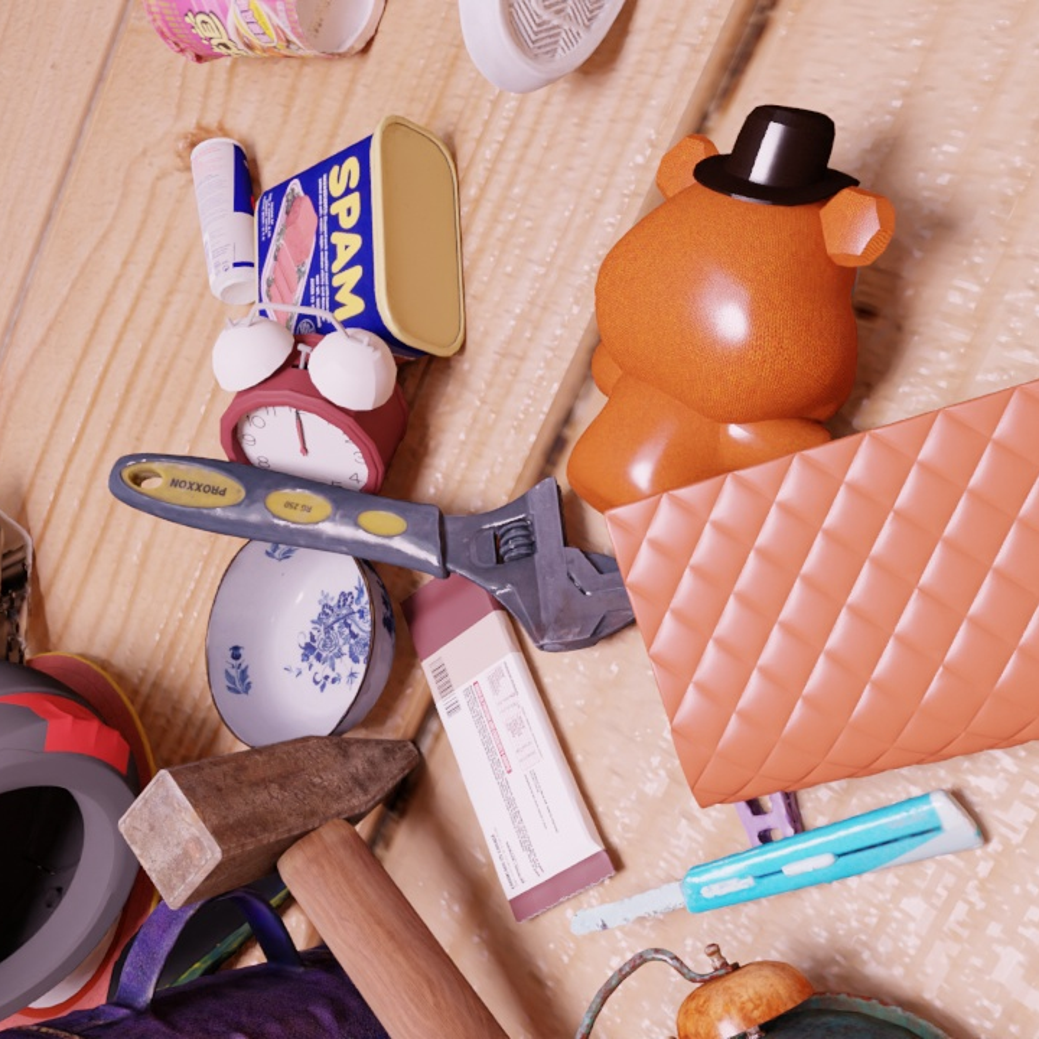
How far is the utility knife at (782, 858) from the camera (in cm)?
47.5
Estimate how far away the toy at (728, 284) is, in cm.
49.0
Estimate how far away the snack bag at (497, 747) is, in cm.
58.0
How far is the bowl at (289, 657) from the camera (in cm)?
64.4
